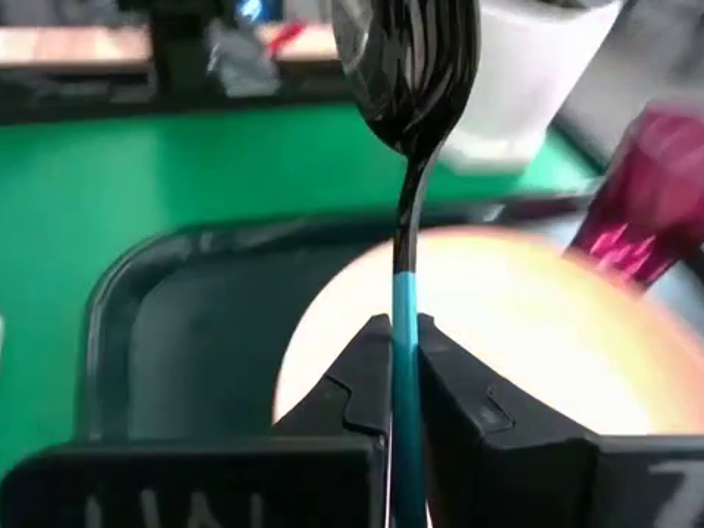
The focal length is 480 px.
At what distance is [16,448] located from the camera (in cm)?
23.9

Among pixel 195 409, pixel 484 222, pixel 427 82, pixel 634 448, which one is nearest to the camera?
pixel 634 448

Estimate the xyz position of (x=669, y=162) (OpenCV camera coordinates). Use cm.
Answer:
(19.3, -6.2, 28.4)

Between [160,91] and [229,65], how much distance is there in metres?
0.067

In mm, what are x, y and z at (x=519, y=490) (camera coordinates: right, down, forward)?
(16, 21, 45)

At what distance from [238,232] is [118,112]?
0.635 feet

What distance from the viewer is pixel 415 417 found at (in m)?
0.085

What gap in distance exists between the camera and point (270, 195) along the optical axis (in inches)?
15.42

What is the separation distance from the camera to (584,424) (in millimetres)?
283

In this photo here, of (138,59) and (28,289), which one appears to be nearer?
(28,289)

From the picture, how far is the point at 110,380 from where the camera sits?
0.867 ft

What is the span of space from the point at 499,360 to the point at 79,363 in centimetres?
25.2

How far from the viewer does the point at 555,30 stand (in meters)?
0.345

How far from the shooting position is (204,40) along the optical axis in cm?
40.6

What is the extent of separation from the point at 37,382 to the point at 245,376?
112 millimetres

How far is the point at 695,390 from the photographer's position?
27.1 centimetres

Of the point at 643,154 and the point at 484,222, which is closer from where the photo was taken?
the point at 643,154
